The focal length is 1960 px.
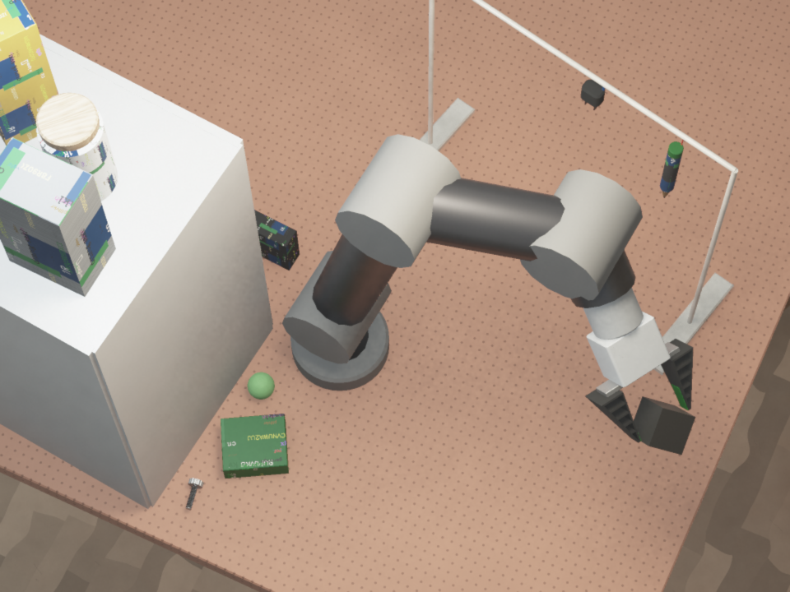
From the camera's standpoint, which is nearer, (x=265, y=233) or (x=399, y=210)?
(x=399, y=210)

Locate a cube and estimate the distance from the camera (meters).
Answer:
[663,425], 2.192 meters

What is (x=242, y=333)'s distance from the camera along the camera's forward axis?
2.453 metres

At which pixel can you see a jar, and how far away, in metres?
[77,138], 1.978 metres

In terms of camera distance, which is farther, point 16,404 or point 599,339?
point 16,404

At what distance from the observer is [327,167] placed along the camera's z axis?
266.7cm

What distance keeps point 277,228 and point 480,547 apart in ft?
1.607

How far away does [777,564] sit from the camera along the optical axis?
3.347 m

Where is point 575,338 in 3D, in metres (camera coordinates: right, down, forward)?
(0.235, 0.055, 2.554)

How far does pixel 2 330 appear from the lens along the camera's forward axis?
2120mm

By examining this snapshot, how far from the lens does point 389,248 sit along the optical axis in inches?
81.41

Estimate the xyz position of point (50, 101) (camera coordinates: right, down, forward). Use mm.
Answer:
(-351, -198, 1996)

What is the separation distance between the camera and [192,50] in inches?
108.20

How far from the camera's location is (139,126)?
2136 mm

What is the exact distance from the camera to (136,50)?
274.9 centimetres

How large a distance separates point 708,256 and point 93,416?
2.490 feet

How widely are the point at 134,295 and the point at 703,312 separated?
0.843 metres

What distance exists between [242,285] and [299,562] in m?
0.356

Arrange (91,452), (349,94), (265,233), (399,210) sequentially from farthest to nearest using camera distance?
(349,94), (265,233), (91,452), (399,210)
